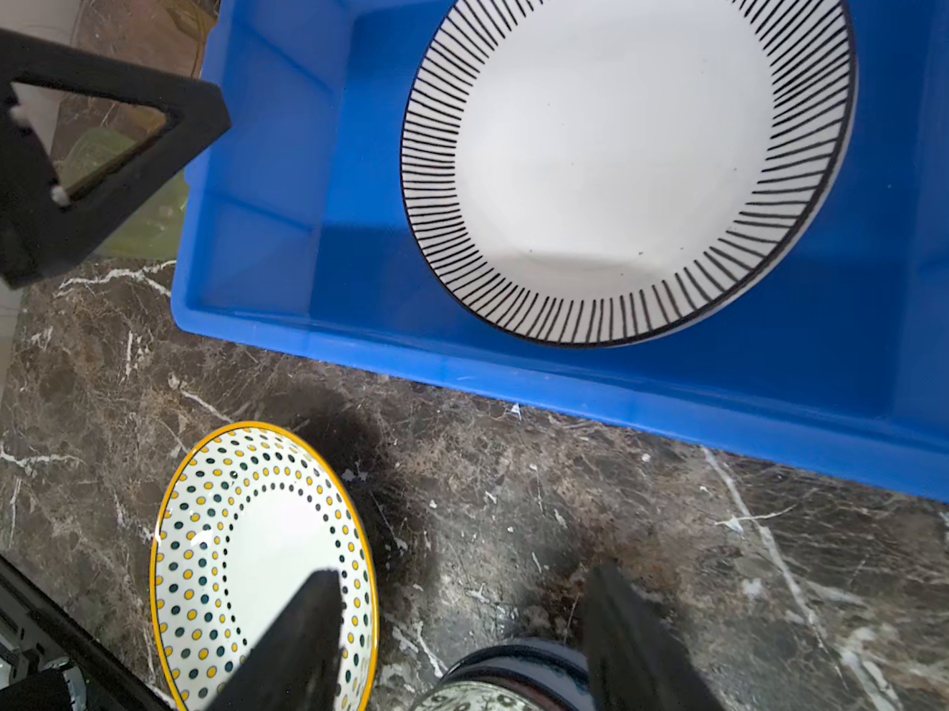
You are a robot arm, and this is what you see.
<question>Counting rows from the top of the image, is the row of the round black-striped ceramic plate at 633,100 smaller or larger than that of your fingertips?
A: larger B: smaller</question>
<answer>B: smaller</answer>
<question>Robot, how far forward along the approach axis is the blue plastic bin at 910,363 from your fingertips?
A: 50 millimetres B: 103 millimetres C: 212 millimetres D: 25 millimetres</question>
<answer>B: 103 millimetres</answer>
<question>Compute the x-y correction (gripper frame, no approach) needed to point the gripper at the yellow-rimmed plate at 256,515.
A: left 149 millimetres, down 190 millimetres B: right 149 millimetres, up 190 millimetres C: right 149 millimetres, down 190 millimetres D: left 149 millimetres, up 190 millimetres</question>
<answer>A: left 149 millimetres, down 190 millimetres</answer>
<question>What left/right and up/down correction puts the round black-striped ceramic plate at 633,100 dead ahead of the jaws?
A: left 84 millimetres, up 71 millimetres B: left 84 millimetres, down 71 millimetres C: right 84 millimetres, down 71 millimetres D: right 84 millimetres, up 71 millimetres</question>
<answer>D: right 84 millimetres, up 71 millimetres</answer>
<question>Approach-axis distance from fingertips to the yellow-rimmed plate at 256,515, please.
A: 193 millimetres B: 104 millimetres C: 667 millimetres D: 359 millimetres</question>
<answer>A: 193 millimetres</answer>
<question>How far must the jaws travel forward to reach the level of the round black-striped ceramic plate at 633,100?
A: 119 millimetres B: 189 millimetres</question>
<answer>B: 189 millimetres</answer>
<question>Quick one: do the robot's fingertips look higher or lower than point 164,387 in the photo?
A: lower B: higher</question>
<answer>A: lower</answer>
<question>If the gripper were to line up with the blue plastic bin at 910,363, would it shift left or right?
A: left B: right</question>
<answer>B: right</answer>
